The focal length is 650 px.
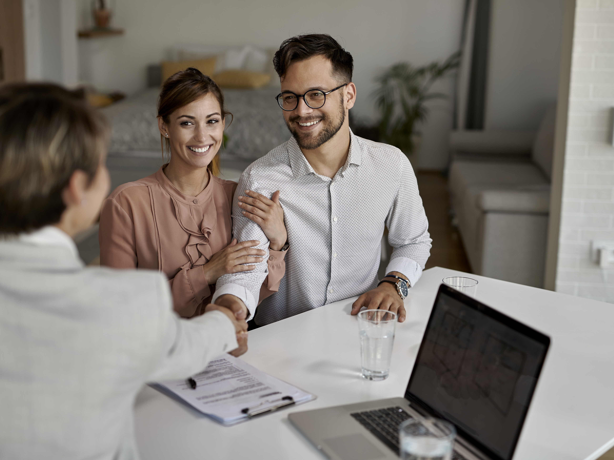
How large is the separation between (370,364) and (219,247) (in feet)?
2.16

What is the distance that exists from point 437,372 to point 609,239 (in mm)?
2392

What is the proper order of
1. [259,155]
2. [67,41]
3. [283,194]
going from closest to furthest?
[283,194]
[259,155]
[67,41]

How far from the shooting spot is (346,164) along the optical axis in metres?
1.86

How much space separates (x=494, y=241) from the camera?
11.2 feet

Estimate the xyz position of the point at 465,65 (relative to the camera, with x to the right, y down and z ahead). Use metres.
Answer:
(1.51, -1.57, 6.20)

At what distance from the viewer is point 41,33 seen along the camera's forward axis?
631cm

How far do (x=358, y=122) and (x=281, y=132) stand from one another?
178 cm

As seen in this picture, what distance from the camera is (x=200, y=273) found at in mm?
1653

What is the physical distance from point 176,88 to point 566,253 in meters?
2.20

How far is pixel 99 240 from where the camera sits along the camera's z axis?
1696 millimetres

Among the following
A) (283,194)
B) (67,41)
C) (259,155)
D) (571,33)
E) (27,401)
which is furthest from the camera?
(67,41)

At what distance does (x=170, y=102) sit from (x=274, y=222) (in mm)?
416

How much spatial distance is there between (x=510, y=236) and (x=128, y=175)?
3.07 metres

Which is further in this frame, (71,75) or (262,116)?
(71,75)

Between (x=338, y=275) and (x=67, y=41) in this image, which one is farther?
(x=67, y=41)

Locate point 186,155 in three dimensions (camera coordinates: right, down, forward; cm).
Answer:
(-32, -20, 170)

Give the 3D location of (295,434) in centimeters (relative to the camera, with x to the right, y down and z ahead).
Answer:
(-2, 33, 103)

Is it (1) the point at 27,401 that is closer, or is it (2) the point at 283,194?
(1) the point at 27,401

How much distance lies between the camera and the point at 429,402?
105cm

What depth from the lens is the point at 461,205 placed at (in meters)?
4.35

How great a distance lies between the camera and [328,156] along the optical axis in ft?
6.09

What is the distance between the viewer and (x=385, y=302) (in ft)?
5.23
